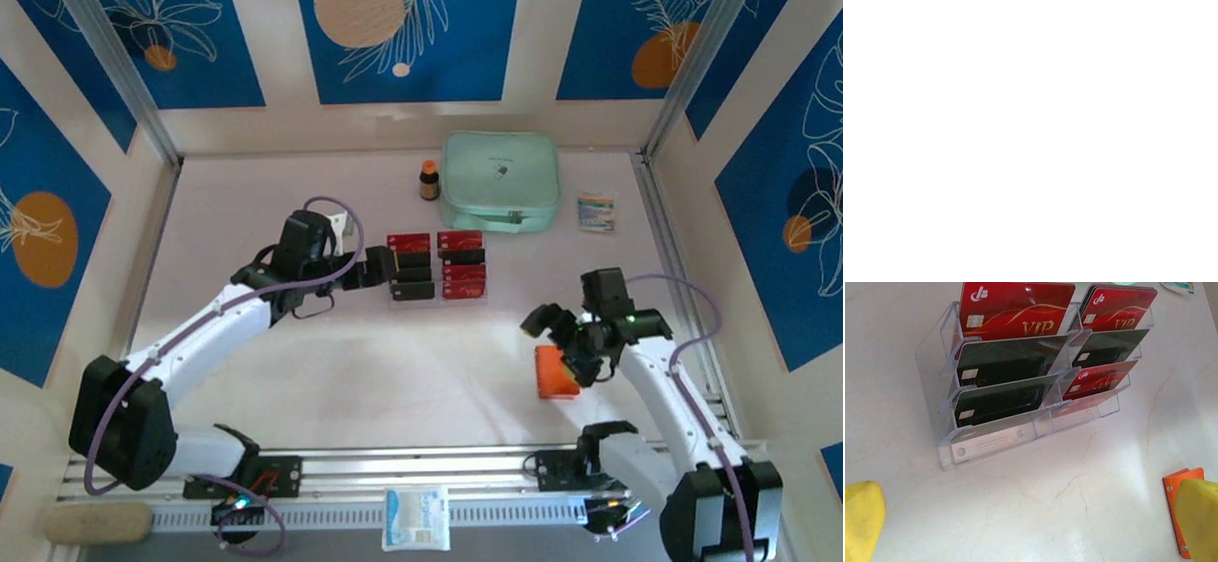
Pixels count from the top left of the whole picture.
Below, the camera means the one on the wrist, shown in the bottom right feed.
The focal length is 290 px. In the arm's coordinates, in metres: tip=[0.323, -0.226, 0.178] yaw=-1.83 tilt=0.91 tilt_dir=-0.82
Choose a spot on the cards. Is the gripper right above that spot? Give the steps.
Cards: pixel (1013, 314)
Where the gripper would land: (912, 482)
Gap right in the picture ≈ 0.032 m
Gap up in the picture ≈ 0.107 m
Picture right, in the arm's axes = (cos(yaw), sin(yaw)) = (cos(-1.83), sin(-1.83)) = (-0.256, -0.967)
Picture up, in the arm's axes = (-sin(yaw), cos(yaw)) = (0.967, -0.256)
Move = gap right * picture right + gap up * picture up = 0.032 * (-0.256, -0.967) + 0.107 * (0.967, -0.256) = (0.095, -0.058) m
Target = tip + move = (0.323, -0.226) + (0.095, -0.058) = (0.418, -0.284) m
Distance to move = sqrt(0.095^2 + (-0.058)^2) = 0.111 m
Lined up (within 0.02 m)? 0.111 >= 0.02, so no
